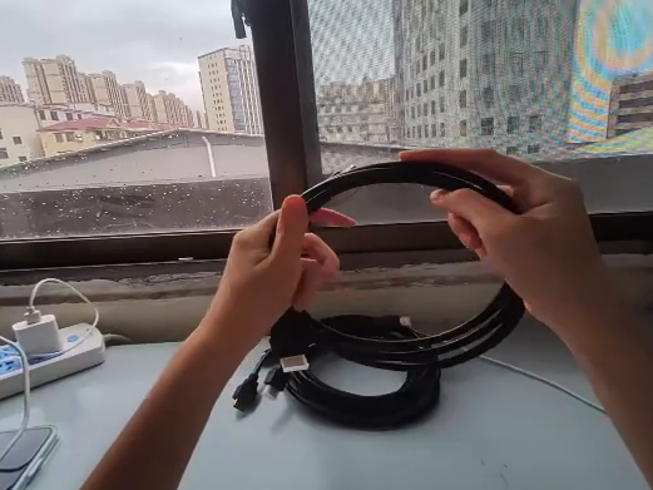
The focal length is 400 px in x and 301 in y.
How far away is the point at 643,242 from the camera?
0.592m

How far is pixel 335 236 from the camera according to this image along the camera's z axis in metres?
0.619

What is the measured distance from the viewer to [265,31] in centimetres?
44.0

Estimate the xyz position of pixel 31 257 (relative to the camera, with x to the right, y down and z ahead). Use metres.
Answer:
(-0.707, 0.039, 0.924)

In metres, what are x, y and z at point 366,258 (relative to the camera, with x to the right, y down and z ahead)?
(0.059, 0.024, 0.613)

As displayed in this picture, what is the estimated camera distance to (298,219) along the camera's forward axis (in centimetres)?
22.8

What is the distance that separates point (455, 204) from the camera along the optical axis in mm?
188

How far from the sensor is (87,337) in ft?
1.688

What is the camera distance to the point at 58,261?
0.941m

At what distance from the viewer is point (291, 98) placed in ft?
1.569

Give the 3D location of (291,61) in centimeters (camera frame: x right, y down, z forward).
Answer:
(-4.4, -30.5, 46.3)

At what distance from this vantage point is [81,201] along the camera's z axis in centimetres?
57.0
